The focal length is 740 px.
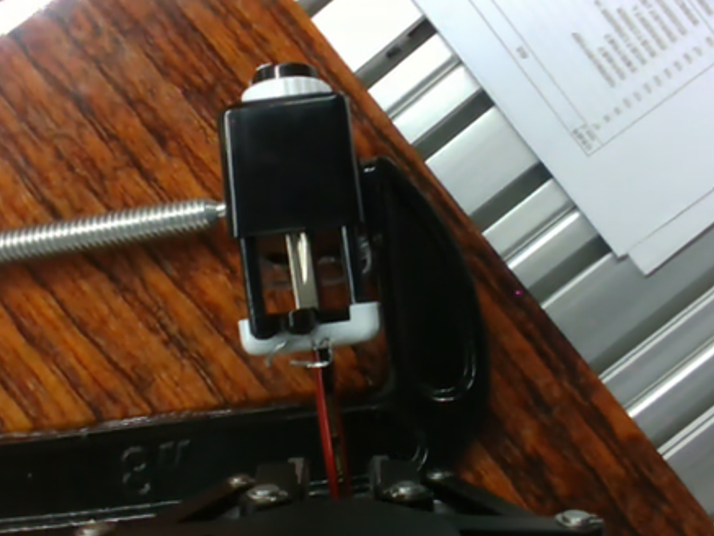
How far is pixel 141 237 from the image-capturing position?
30.4 cm

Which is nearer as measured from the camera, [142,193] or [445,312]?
[445,312]

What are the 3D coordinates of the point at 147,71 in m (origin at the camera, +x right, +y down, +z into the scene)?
(-0.091, -0.085, 0.320)

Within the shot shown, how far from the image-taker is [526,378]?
0.312 metres

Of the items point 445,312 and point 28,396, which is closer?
point 445,312

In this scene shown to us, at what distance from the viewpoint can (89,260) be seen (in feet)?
1.051

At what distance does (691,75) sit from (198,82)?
0.208m

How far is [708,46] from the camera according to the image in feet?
1.016

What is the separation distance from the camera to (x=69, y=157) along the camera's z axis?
32.2 centimetres

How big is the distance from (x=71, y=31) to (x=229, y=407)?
6.96 inches

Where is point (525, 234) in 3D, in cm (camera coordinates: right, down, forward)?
(7.1, -1.4, 31.3)

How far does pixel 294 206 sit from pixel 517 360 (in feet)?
0.425

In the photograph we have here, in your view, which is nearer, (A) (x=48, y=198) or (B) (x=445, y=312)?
(B) (x=445, y=312)

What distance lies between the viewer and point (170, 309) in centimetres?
31.9

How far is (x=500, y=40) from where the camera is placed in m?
0.313

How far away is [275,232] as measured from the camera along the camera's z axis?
0.781 feet

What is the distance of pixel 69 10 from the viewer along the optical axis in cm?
32.2

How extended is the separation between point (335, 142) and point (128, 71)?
0.433 feet

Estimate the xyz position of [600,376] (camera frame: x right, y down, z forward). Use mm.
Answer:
(102, 46, 311)

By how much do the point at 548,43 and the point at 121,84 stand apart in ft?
0.602

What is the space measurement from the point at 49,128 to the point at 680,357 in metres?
0.286
